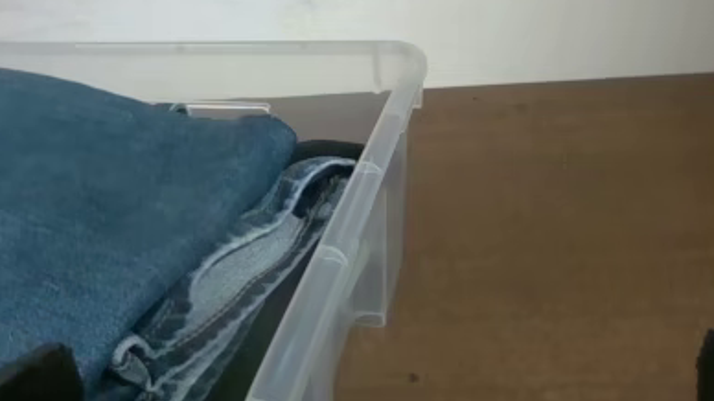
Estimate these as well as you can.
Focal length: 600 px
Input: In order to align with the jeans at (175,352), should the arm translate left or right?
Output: left
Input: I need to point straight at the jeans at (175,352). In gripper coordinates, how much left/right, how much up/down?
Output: left by 6.5 cm, then down by 7.5 cm
